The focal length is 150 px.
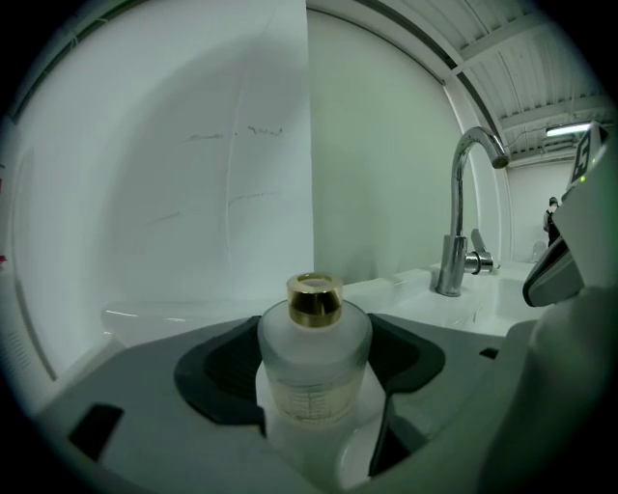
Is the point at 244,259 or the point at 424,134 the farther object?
the point at 424,134

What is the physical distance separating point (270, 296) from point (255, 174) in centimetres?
13.7

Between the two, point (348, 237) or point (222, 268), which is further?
point (348, 237)

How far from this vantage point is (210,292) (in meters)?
0.14

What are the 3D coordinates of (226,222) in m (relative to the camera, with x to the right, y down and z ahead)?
(-0.087, -0.025, 0.139)

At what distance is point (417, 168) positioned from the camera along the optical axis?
0.44 meters

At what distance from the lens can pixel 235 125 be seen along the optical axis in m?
0.13

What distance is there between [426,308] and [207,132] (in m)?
0.38

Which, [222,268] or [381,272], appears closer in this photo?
[222,268]

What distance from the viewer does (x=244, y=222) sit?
14.4cm

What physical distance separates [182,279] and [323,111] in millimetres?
489

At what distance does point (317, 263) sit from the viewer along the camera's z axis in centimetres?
31.9

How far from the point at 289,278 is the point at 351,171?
0.33 m

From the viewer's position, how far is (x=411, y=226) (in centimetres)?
42.7

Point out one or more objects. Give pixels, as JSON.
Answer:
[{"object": "bottle", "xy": [315, 371]}]

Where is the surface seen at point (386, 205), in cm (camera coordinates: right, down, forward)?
(22.2, -11.7, 38.6)

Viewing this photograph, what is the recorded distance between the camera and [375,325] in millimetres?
88

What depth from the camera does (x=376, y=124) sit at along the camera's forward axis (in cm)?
37.7
